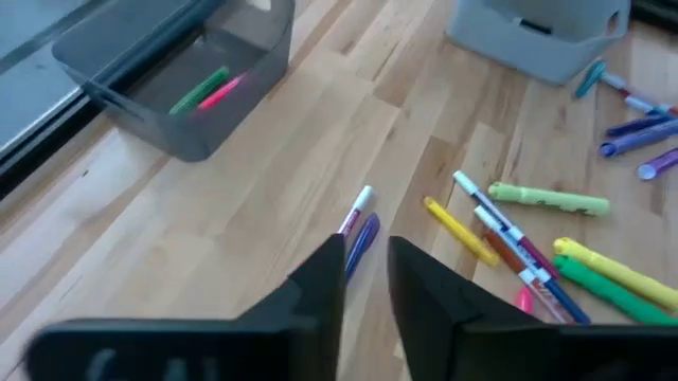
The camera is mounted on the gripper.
Compute the distance along the gripper's forward axis from the finger tips to the pink marker at pixel [358, 206]. A rough figure will do. Use a full sentence. Depth-wise, along the approach, the pink marker at pixel [358, 206] lies in front of the fingers by 0.21 m.
Test item: indicate whether the purple marker at pixel [646, 175] is located left or right of the gripper. Use a full sentence. Measured against the claw, the purple marker at pixel [646, 175] lies right.
tcp to the purple marker at pixel [646, 175] along the approach axis, how far
A rough figure will do. Use a full sentence. In the pointing direction, the distance still to close between the jaws and the purple marker at pixel [646, 175] is 0.28 m.
